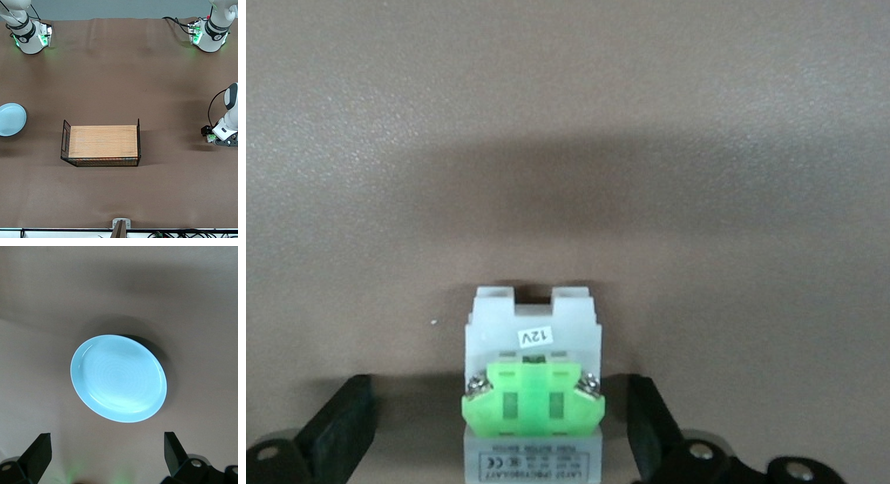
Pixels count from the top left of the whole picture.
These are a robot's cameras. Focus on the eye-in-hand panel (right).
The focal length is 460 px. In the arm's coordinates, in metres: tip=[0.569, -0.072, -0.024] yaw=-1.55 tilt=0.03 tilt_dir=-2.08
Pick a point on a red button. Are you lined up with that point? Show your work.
Red button: pixel (533, 397)
Going straight down, the gripper lands at: (501, 405)
Offset right in the image: about 0.010 m
Offset up in the image: about 0.024 m
Image right, in the arm's axes = (cos(yaw), sin(yaw)) = (cos(-1.55), sin(-1.55)) = (0.021, -1.000)
Image up, in the arm's axes = (-sin(yaw), cos(yaw)) = (1.000, 0.021)
Move = offset right * image right + offset up * image up = 0.010 * (0.021, -1.000) + 0.024 * (1.000, 0.021) = (0.024, -0.009) m
New position = tip + move = (0.569, -0.072) + (0.024, -0.009) = (0.593, -0.081) m
Length of the move = sqrt(0.024^2 + (-0.009)^2) = 0.026 m
Lined up (within 0.02 m)? 0.026 >= 0.02, so no
